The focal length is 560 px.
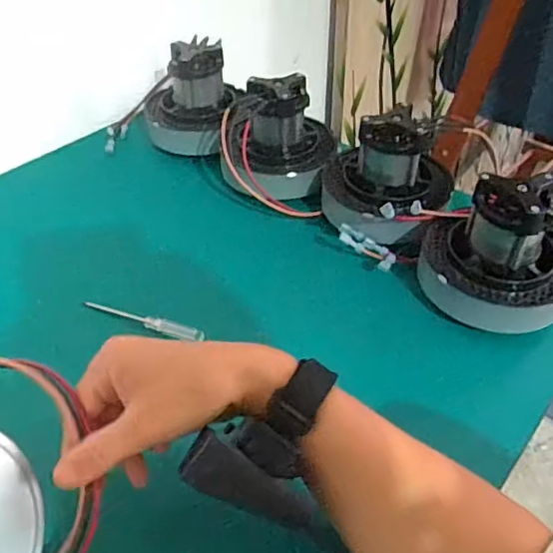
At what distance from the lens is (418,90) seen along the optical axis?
121.9 cm

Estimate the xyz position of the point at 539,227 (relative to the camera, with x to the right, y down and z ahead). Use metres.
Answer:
(0.202, -0.038, 0.434)

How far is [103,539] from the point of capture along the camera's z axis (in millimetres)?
336

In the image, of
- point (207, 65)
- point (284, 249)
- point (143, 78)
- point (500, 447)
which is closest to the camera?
point (500, 447)

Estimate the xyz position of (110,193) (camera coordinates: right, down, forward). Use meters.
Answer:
(-0.190, -0.095, 0.644)

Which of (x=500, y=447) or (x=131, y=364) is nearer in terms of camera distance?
(x=131, y=364)

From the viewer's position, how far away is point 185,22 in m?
0.76

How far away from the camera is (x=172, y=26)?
75.1 cm

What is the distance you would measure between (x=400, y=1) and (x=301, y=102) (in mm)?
600

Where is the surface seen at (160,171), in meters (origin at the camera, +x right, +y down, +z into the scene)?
(-0.136, -0.123, 0.660)

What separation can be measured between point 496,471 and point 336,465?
0.684 ft

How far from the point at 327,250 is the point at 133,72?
37.6 centimetres

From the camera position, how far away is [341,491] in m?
0.31

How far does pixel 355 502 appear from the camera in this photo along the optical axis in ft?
0.99

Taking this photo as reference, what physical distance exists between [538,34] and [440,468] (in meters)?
0.91

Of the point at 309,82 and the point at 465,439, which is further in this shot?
the point at 309,82

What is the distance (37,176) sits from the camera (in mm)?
645

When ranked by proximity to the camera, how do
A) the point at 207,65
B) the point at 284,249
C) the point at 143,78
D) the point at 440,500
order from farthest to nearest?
1. the point at 143,78
2. the point at 207,65
3. the point at 284,249
4. the point at 440,500

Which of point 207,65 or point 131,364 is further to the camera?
point 207,65

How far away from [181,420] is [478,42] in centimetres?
90.4

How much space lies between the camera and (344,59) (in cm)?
104.1

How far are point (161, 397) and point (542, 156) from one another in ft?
6.02

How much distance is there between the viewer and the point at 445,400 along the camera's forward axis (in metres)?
0.48
